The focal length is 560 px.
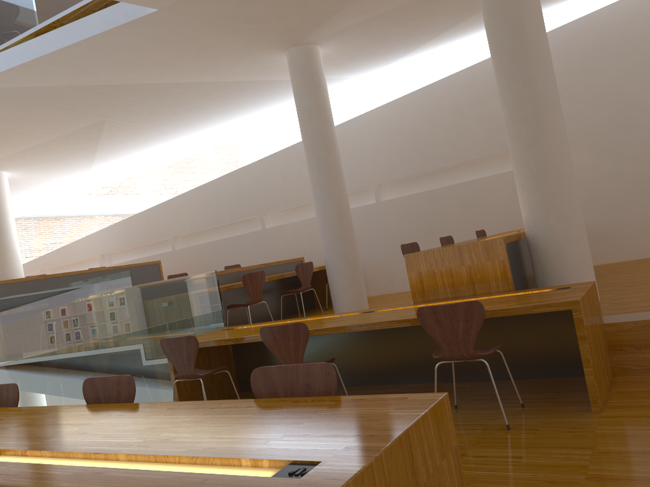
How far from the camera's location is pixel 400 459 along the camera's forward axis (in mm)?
1348

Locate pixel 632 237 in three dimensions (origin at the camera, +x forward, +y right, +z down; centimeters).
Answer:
(673, 367, -7)

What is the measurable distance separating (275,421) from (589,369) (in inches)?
78.9

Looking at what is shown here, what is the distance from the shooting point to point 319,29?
20.8 feet

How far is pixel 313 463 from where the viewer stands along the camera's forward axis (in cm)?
130

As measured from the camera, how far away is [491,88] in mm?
7445

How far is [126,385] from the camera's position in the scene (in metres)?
2.63

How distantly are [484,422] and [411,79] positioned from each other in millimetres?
6042

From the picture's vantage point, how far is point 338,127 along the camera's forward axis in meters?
8.68

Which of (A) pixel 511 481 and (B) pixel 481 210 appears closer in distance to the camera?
(A) pixel 511 481

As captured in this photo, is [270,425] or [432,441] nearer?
[432,441]

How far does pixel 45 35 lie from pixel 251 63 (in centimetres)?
235

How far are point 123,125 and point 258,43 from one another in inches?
134

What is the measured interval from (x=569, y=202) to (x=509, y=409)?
1699mm

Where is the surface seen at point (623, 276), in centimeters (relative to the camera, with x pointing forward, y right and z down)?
(543, 287, 32)

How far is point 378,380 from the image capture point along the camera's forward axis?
4445 millimetres

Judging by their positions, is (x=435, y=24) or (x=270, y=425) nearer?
(x=270, y=425)

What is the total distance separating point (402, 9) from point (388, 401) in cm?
549

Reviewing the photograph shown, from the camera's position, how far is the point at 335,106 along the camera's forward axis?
8820 millimetres

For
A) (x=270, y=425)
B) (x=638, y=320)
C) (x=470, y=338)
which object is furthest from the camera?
(x=638, y=320)

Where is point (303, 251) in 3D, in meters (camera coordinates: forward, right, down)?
(9.18, -0.35, 0.13)

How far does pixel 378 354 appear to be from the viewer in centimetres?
443

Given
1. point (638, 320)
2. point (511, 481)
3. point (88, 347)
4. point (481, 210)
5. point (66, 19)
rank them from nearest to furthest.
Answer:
point (511, 481), point (638, 320), point (88, 347), point (66, 19), point (481, 210)
